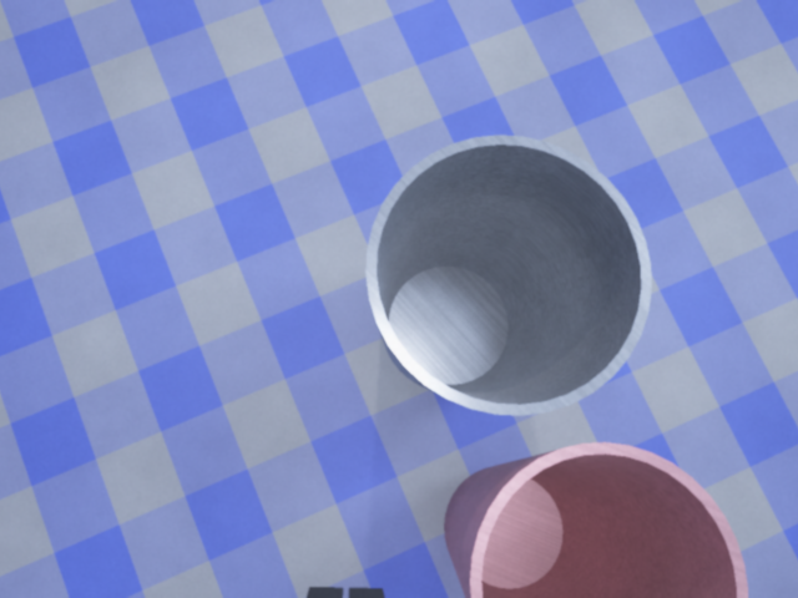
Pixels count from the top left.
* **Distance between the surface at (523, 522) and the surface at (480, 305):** 0.092 metres
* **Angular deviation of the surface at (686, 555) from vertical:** 6 deg
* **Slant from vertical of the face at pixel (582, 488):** 6 deg
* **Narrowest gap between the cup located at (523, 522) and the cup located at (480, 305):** 0.010 metres
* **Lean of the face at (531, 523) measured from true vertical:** 90 deg
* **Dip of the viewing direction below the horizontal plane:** 78 deg
